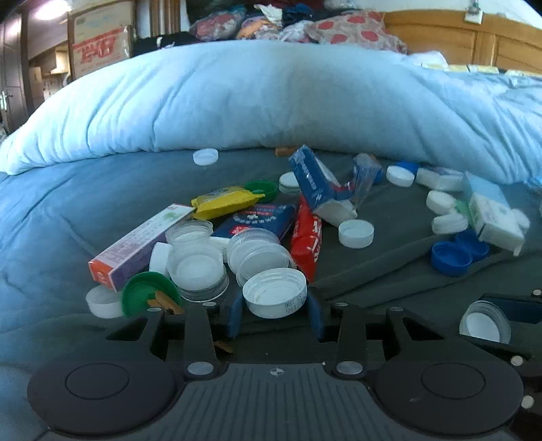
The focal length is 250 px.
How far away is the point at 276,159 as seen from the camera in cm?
37.7

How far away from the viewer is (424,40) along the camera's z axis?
789 millimetres

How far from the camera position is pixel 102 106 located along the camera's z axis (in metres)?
0.370

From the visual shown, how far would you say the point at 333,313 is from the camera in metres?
0.101

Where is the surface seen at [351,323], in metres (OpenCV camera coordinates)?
(0.027, 0.033, 0.085)

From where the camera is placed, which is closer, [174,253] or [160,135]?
[174,253]

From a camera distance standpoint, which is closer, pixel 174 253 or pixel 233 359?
pixel 233 359

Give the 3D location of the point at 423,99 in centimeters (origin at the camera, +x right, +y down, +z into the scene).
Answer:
(24.4, -22.3, 33.1)

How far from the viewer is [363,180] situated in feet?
0.674

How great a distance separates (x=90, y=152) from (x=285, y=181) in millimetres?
432

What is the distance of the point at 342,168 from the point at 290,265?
0.751 ft

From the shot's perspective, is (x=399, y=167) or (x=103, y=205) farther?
(x=399, y=167)

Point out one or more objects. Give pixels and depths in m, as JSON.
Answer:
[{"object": "long purple box", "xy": [139, 244], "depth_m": 0.180}, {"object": "white screw cap", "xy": [275, 292], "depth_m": 0.137}, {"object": "green cap", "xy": [148, 293], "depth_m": 0.139}, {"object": "red packet", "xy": [306, 237], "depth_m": 0.196}, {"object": "folded light-blue duvet", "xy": [271, 98], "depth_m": 0.357}, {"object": "grey sheet", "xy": [389, 271], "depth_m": 0.184}]

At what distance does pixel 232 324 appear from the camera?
0.325 feet

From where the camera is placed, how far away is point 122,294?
12.7 cm

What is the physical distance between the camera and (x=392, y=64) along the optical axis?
0.368 meters

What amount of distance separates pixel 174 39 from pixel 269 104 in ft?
4.498

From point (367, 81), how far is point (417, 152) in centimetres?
13.9
